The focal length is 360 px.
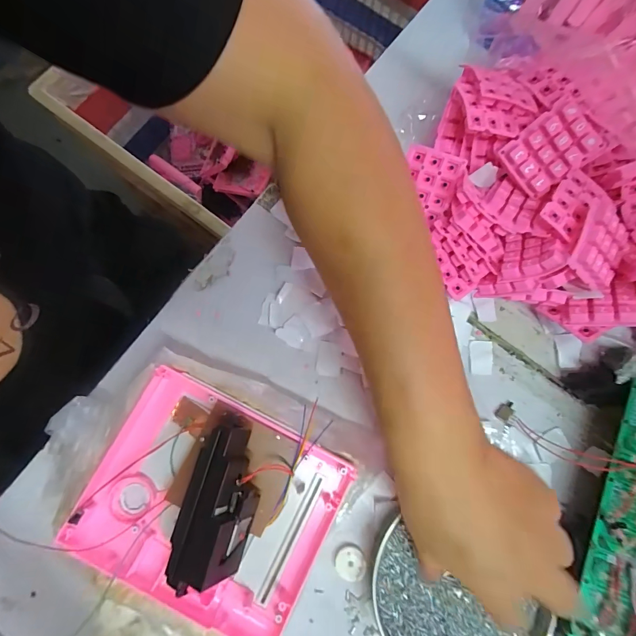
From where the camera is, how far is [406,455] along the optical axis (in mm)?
199

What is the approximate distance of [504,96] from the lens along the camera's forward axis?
0.266 m

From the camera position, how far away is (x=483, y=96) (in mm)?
265

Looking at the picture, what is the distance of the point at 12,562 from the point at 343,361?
298mm

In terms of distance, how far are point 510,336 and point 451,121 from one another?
19.1 cm

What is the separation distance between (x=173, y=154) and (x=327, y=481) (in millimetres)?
925

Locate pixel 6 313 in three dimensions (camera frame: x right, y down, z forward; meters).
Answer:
(-0.180, -0.002, 0.205)

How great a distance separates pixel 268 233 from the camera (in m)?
0.330

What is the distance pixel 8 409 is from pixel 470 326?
1.319ft

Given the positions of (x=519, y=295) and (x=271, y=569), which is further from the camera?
(x=519, y=295)

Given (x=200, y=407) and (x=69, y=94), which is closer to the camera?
(x=200, y=407)

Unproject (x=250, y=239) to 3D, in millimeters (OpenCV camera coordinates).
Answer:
(-62, -72, 328)

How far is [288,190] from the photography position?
211mm

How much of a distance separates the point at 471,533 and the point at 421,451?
0.159 feet

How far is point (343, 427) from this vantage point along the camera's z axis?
28.8 cm

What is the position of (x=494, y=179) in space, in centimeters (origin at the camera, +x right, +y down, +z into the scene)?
(15.1, -11.8, 30.5)

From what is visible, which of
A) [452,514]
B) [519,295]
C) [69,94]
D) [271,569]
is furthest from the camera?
[69,94]

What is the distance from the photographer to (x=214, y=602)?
0.797 ft

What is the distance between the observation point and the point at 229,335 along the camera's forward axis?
311mm

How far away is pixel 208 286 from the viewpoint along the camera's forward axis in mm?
319

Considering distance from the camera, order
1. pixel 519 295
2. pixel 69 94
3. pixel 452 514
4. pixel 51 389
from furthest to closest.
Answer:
pixel 69 94
pixel 51 389
pixel 519 295
pixel 452 514

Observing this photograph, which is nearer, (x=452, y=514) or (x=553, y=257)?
(x=452, y=514)

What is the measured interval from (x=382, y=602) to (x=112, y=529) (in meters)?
0.201
